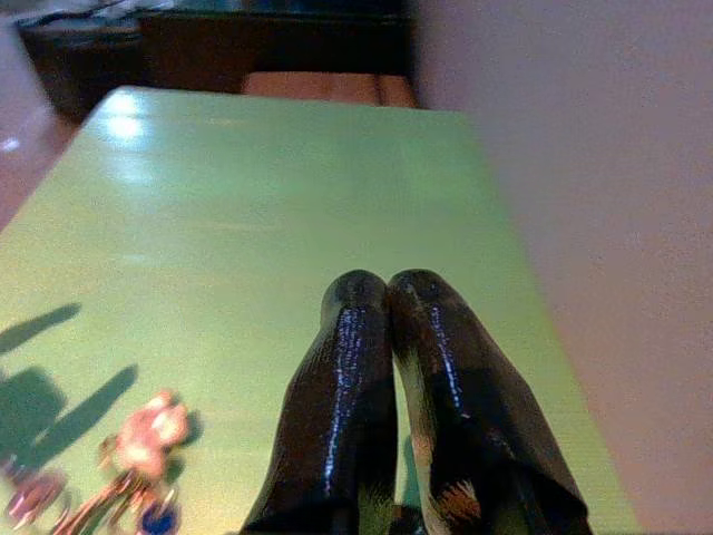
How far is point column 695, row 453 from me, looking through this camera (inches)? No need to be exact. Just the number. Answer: 8
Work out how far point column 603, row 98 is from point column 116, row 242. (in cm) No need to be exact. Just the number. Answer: 38
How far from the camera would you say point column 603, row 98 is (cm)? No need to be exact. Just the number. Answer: 28
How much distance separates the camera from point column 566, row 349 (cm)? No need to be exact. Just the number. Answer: 32
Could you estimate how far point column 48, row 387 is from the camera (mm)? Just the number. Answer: 278
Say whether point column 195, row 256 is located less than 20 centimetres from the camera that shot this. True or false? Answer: False
